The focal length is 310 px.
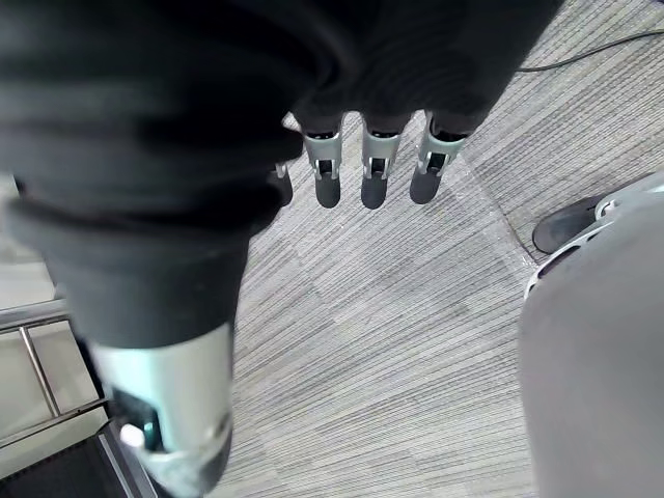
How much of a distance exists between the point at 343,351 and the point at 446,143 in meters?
0.646

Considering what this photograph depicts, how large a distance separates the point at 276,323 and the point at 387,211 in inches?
16.21

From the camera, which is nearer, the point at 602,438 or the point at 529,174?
the point at 602,438

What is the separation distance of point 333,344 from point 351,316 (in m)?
0.089

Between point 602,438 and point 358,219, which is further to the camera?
point 358,219

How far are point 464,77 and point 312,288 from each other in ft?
2.224

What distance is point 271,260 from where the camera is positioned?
31.17 inches

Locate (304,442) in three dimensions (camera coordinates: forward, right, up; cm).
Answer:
(82.8, -5.1, -48.1)

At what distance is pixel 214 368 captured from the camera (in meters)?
0.072

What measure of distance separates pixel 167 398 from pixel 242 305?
2.723 feet

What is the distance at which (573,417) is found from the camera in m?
0.131

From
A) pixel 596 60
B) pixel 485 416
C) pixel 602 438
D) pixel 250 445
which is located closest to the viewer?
pixel 602 438

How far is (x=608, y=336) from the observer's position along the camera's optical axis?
13.5cm

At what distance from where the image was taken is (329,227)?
2.260ft

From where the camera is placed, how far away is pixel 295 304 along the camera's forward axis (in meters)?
0.771

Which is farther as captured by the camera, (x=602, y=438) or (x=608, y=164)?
(x=608, y=164)

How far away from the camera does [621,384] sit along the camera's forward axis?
11.6 centimetres

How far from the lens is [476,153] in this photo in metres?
0.516

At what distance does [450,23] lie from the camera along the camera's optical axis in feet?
0.186

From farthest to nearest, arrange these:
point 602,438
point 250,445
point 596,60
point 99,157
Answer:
point 250,445
point 596,60
point 602,438
point 99,157

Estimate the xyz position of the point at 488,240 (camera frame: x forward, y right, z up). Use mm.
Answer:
(528, 278, 36)

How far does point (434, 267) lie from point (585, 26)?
0.407 m

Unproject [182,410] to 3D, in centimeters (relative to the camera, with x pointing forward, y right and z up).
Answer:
(7.1, -3.2, -3.4)
